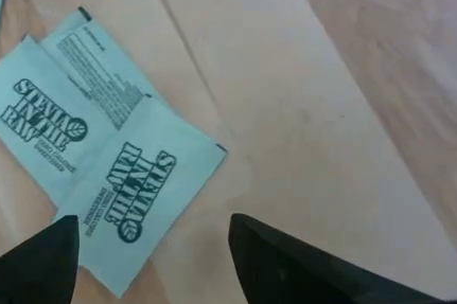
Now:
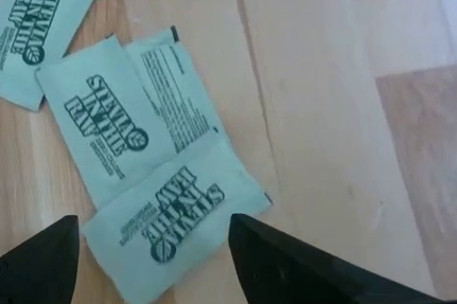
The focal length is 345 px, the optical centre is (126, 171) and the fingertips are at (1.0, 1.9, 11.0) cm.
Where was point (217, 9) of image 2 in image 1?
out of view
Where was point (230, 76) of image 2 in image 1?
[150, 37]
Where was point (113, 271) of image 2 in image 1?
[88, 262]
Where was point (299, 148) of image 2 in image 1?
[239, 87]
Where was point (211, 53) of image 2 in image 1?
[126, 20]
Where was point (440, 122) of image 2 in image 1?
[383, 13]
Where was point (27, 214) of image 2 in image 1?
out of view
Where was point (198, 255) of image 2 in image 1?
[165, 225]
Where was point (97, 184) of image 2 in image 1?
[51, 184]
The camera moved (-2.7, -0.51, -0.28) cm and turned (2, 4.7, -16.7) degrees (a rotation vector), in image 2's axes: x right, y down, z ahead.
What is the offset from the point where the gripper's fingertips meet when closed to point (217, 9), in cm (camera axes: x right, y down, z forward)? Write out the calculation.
Same point in image 1: out of view, so can't triangulate
Estimated depth ≈ 13.1 cm
Right of the camera = (x - centre x) * depth / focal length = (217 - 126) * 13.1 / 345 = 3.5 cm
Down from the camera = (y - centre y) * depth / focal length = (9 - 171) * 13.1 / 345 = -6.2 cm
Offset = (right, down, depth) - fingertips = (3.5, -6.2, 13.1) - (1.0, 1.9, 11.0) = (2.5, -8.1, 2.1) cm
Between the fingers? no
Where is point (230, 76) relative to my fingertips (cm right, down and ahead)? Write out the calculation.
Same point in image 1: (150, 37)
Lens distortion: small
Corrected for the turn = (150, 37) rotated by (-2, -4.7, 16.7) degrees = (157, 60)
Disparity in x = 157 - 230 = -73 px
Pixels from centre = 157 - 126 = 31 px
Depth = (focal length * move right - pixels from centre * move ahead) / disparity = (345 * (-2.7) - 31 * (-0.28)) / (-73) = (-931.5 - (-8.68)) / (-73) = -922.82 / (-73) = 12.6 cm
Right of the camera = (x - centre x) * depth / focal length = (230 - 126) * 12.6 / 345 = 3.8 cm
Down from the camera = (y - centre y) * depth / focal length = (76 - 171) * 12.6 / 345 = -3.5 cm
Offset = (right, down, depth) - fingertips = (3.8, -3.5, 12.6) - (1.0, 1.9, 11.0) = (2.8, -5.4, 1.6) cm
Between the fingers? no
